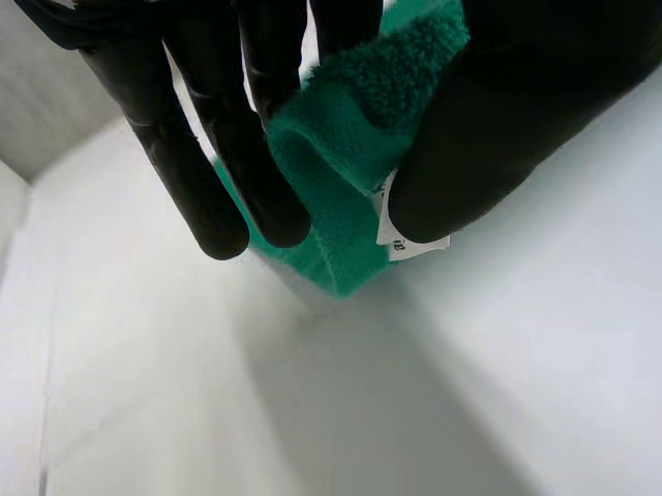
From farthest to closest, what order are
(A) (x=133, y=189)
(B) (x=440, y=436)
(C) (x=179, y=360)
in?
(A) (x=133, y=189) > (C) (x=179, y=360) > (B) (x=440, y=436)

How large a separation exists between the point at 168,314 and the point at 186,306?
15 millimetres

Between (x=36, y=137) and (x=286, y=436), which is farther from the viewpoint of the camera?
(x=36, y=137)

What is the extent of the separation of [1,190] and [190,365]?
48.0 cm

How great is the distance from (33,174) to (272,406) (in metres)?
0.619

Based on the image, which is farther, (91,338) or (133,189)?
(133,189)

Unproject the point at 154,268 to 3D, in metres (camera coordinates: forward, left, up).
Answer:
(0.341, 0.150, -0.014)

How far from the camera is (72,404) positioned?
0.278 meters

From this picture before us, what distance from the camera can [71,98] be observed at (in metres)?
0.601

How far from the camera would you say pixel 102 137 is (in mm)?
621

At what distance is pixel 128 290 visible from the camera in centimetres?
33.4

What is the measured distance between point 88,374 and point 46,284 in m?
0.155

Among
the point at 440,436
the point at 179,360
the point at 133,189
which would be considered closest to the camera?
the point at 440,436

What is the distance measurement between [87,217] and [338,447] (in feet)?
1.343

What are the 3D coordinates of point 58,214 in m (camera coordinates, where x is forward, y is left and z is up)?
(0.505, 0.343, 0.047)

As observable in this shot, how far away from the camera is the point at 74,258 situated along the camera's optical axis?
40.6cm

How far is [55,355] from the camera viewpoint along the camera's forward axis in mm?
310

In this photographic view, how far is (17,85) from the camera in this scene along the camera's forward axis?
566 mm

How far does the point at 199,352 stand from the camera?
0.890 ft

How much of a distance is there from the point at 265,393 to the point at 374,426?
6.9cm

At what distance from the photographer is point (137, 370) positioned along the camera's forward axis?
279mm

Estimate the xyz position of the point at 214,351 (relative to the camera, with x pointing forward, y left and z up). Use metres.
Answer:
(0.268, 0.078, -0.067)
